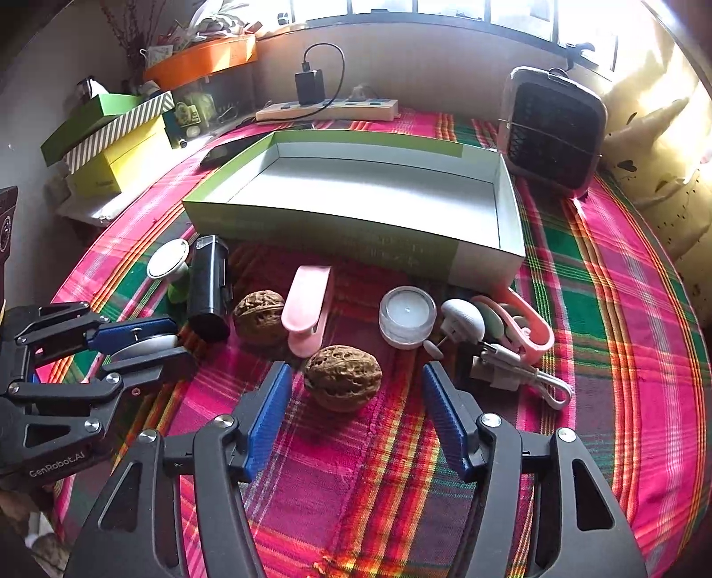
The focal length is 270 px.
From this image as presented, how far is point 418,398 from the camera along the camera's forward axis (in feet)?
0.393

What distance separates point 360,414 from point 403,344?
0.039m

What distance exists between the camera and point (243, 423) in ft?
0.244

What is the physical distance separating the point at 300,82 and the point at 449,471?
1.785ft

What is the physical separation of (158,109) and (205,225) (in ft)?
1.210

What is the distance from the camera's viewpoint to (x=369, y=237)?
0.502ft

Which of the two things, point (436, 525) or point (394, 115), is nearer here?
point (436, 525)

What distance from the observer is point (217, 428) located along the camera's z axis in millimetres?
70

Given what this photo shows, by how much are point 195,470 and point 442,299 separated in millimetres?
142

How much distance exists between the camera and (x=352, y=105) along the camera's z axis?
37.0 centimetres

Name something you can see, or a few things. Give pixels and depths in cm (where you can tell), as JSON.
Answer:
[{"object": "walnut", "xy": [342, 378], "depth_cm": 10.1}, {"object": "black case", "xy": [209, 284], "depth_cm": 13.5}, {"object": "tabletop", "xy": [623, 311]}, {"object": "clear jar", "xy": [407, 315]}, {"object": "empty green box", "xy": [311, 231], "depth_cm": 16.5}, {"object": "pink clip", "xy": [307, 307], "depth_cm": 12.6}]

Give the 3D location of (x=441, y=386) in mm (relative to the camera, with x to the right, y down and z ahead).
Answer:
(32, 32, 92)

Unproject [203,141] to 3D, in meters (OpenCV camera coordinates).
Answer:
(-0.301, -0.314, 0.423)

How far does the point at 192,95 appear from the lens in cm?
39.7

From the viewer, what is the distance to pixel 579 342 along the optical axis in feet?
0.414

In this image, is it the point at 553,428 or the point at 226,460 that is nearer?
the point at 226,460

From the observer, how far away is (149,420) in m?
0.112

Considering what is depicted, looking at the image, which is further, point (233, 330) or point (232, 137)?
point (232, 137)
